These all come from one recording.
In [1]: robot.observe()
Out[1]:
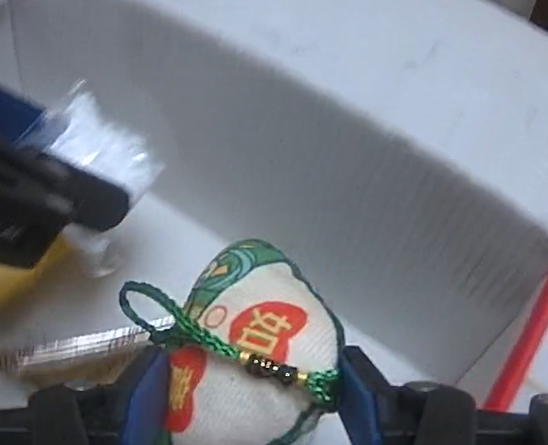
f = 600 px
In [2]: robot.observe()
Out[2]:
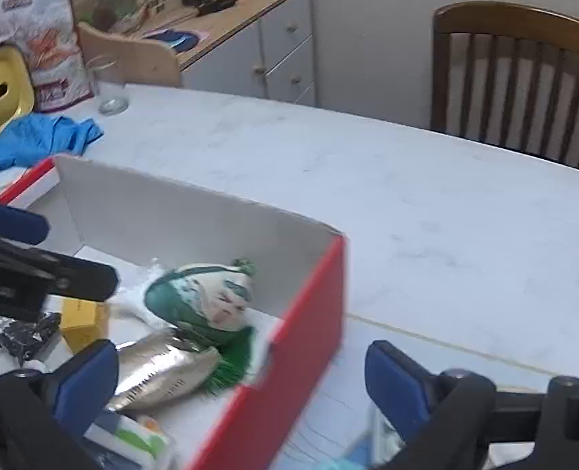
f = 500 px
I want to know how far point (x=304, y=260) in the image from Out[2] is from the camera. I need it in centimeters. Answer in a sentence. It's roughly 34.0 centimeters from the lens.
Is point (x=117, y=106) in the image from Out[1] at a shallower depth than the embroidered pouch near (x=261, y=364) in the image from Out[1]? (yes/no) no
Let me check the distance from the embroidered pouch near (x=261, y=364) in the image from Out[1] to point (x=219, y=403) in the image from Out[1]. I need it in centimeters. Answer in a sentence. The distance is about 1.4 centimeters.
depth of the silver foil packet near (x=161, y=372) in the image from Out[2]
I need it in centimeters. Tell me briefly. Maybe 31.8 centimeters.
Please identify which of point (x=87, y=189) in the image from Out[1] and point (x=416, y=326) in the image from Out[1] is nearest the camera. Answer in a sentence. The closer one is point (x=87, y=189) in the image from Out[1].
